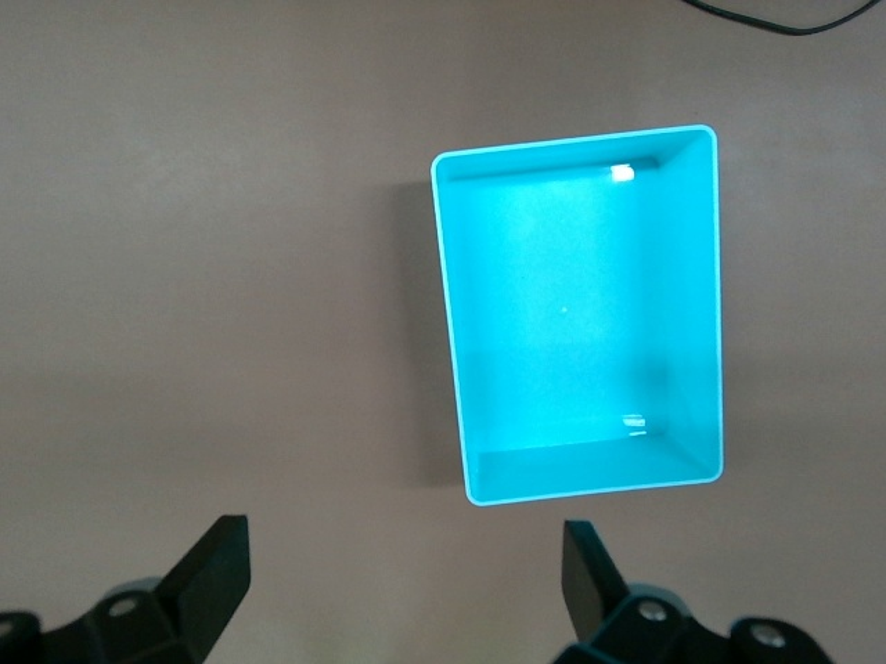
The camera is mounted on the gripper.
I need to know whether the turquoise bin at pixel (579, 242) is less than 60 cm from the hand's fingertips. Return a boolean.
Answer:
True
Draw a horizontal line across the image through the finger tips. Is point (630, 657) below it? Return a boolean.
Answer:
True
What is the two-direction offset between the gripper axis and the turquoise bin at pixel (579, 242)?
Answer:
Right by 15.3 cm and up by 10.8 cm
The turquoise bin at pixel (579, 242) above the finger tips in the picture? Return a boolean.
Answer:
True
